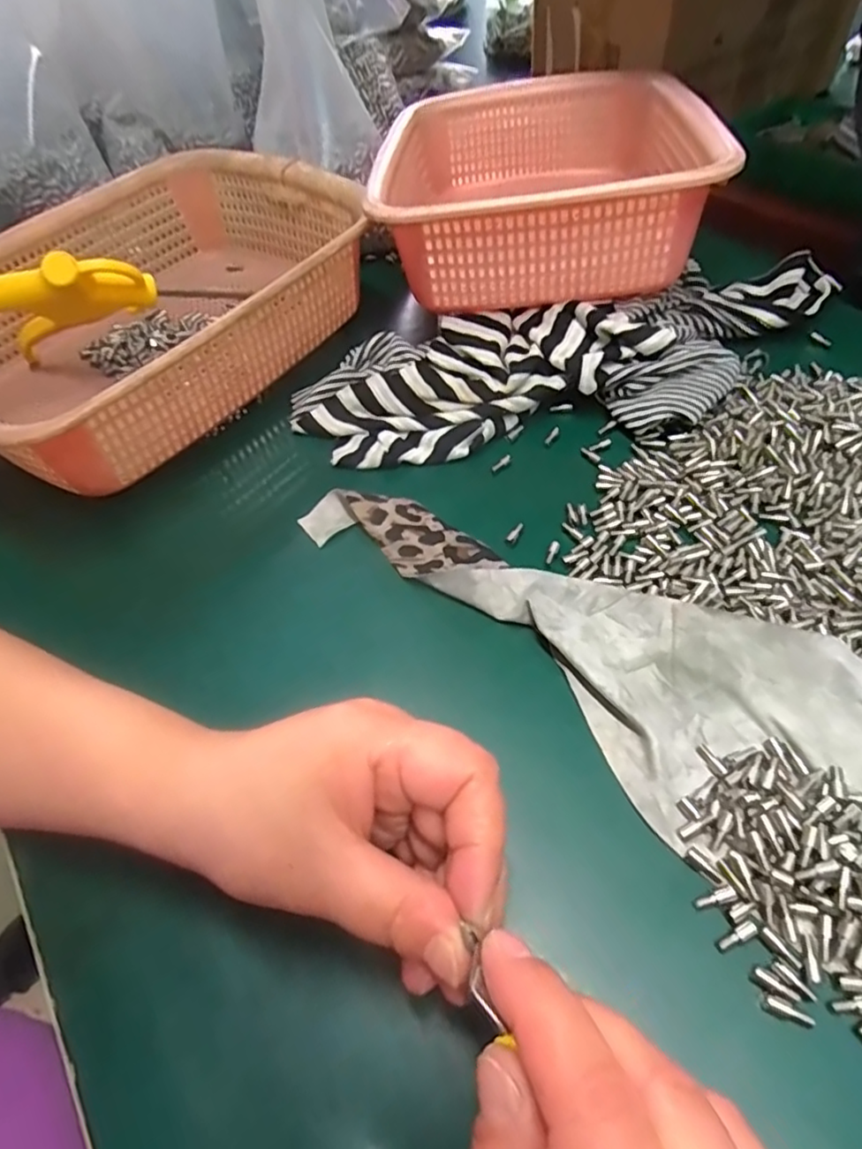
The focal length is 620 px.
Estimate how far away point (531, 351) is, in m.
0.36
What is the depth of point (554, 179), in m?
0.41
